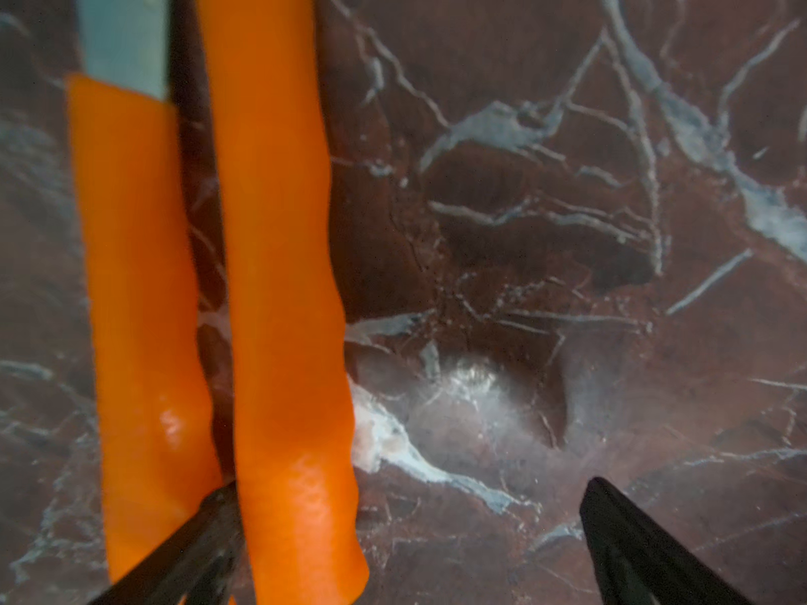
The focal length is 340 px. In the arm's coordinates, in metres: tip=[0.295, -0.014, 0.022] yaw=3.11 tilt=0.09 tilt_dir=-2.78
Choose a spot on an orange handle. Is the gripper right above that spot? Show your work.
Orange handle: at (160, 465)
Going straight down, the gripper lands at: (414, 466)
Offset right in the picture: about -0.057 m
Offset up in the picture: about 0.025 m
Picture right, in the arm's axes = (cos(yaw), sin(yaw)) = (cos(3.11), sin(3.11)) = (-1.000, 0.032)
Picture up, in the arm's axes = (-sin(yaw), cos(yaw)) = (-0.032, -1.000)
Move = offset right * picture right + offset up * picture up = -0.057 * (-1.000, 0.032) + 0.025 * (-0.032, -1.000) = (0.056, -0.027) m
Goal = tip + move = (0.295, -0.014) + (0.056, -0.027) = (0.351, -0.041) m
Length of the move = sqrt(0.056^2 + (-0.027)^2) = 0.062 m
Lined up (within 0.02 m)? 0.062 >= 0.02, so no
